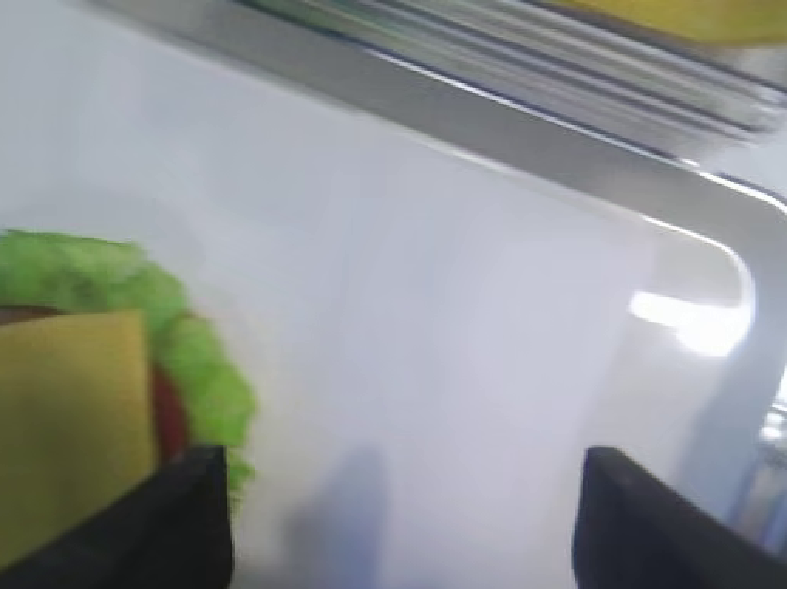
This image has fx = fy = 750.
Input: Is the yellow cheese at (30, 413) leftwards compared to the claw?
A: No
B: Yes
Output: B
Input: Distance the end effector must still advance to draw level with the yellow cheese at (30, 413)?
A: 3.3cm
B: 6.9cm
Output: B
